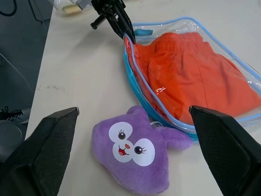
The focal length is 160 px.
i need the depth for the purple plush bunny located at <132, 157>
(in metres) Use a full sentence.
The camera sees the purple plush bunny located at <132, 157> at a depth of 0.164 m.
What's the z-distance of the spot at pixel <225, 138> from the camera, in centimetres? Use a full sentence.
The range from the camera to the spot at pixel <225, 138> is 6.8 cm.
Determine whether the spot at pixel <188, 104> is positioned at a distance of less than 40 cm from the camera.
yes
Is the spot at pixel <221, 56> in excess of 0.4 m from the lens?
no
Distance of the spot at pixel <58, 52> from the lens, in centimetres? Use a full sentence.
Measured from the camera, the spot at pixel <58, 52> is 34.5 cm away.
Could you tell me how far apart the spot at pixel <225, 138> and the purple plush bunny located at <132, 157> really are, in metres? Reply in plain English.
Straight-line distance, the spot at pixel <225, 138> to the purple plush bunny located at <132, 157>: 0.112 m.
